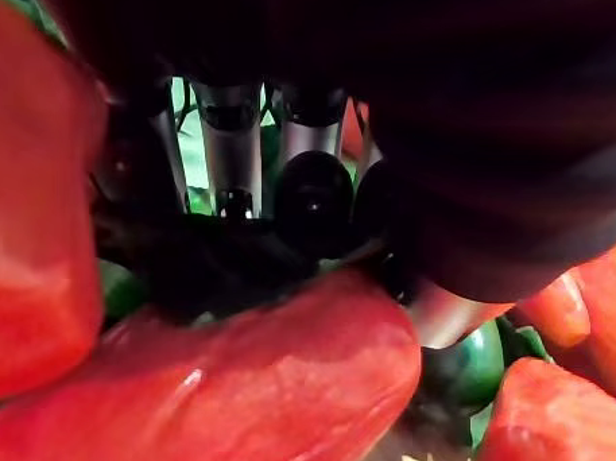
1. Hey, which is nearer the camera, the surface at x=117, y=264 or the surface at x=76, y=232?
surface at x=76, y=232
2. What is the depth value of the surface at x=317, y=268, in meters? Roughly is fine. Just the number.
0.10
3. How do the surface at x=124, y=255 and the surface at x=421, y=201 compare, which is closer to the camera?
surface at x=421, y=201
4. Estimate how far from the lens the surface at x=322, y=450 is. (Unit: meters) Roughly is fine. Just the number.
0.07
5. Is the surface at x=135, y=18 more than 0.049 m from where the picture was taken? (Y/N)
Y
